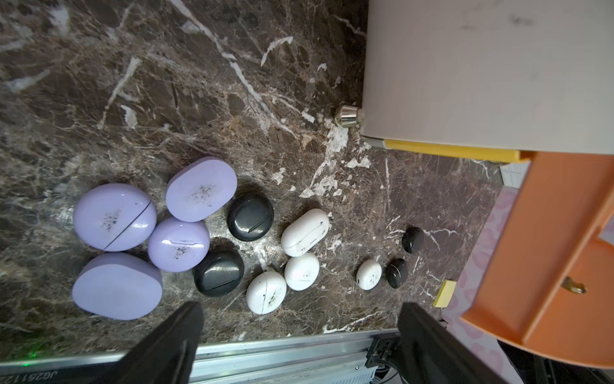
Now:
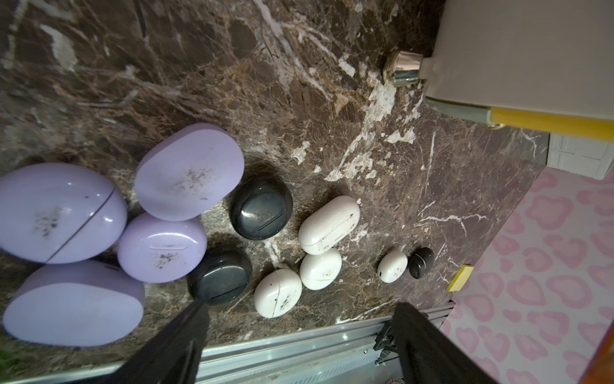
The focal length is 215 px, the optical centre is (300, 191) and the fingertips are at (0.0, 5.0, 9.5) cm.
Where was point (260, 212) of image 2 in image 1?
[249, 218]
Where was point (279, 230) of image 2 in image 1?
[264, 234]
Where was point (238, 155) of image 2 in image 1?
[233, 178]
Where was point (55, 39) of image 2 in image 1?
[127, 112]
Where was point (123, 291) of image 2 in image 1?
[150, 275]
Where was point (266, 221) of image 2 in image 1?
[253, 225]
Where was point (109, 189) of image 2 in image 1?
[148, 200]
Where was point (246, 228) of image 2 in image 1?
[239, 231]
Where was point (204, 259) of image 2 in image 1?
[207, 255]
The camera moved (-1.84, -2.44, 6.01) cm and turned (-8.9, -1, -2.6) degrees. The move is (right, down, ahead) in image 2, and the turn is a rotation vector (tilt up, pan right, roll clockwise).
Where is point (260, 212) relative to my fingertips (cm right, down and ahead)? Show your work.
In image 1: (249, 218)
Lens distortion: small
Without the rotation = (249, 218) rotated by (8.9, 1, 2.6) degrees = (253, 182)
Shift in y = 182 - 212 = -30 px
Pixels from centre = 182 - 191 = -9 px
Depth = (focal length * move down - pixels from centre * move ahead) / shift = (215 * (-2.44) - (-9) * 6.01) / (-30) = (-524.6 - (-54.09)) / (-30) = -470.51 / (-30) = 15.7 cm
Right of the camera = (x - centre x) * depth / focal length = (260 - 300) * 15.7 / 215 = -2.9 cm
Down from the camera = (y - centre y) * depth / focal length = (212 - 191) * 15.7 / 215 = 1.5 cm
From the fingertips = (right, down, depth) - fingertips = (-2.9, 1.5, 15.7) - (0.0, 5.0, 9.5) = (-2.9, -3.5, 6.2) cm
Would the fingertips close on that exact spot? no
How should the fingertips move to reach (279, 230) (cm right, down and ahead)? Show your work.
In image 1: (264, 234)
Lens distortion: small
Without the rotation = (264, 234) rotated by (8.9, 1, 2.6) degrees = (267, 198)
Shift in y = 198 - 230 = -32 px
Pixels from centre = 198 - 191 = 7 px
Depth = (focal length * move down - pixels from centre * move ahead) / shift = (215 * (-2.44) - 7 * 6.01) / (-32) = (-524.6 - 42.07) / (-32) = -566.67 / (-32) = 17.7 cm
Right of the camera ≈ -1.7 cm
Down from the camera ≈ 3.0 cm
From the fingertips = (right, down, depth) - fingertips = (-1.7, 3.0, 17.7) - (0.0, 5.0, 9.5) = (-1.7, -2.0, 8.2) cm
Would the fingertips close on that exact spot? no
